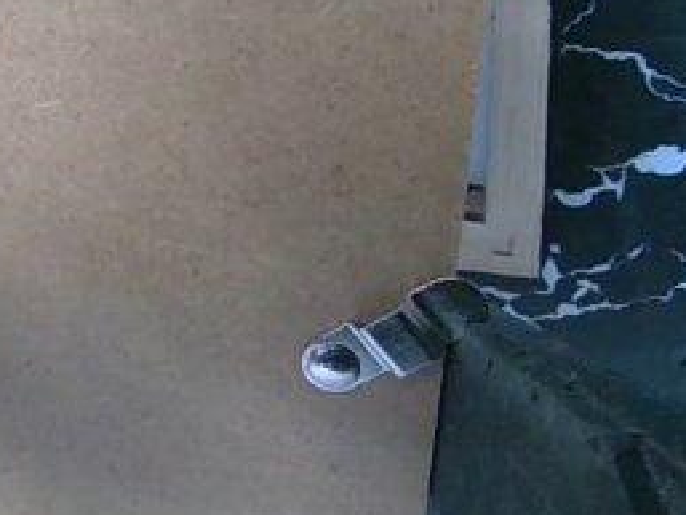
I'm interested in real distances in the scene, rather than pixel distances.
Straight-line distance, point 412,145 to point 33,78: 4cm.
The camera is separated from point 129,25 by 13cm.
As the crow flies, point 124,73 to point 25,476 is 6cm.
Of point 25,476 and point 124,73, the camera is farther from point 25,476.
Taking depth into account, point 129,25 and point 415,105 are 3cm apart.
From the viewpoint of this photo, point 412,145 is 13cm away.
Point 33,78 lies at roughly 13cm from the camera.
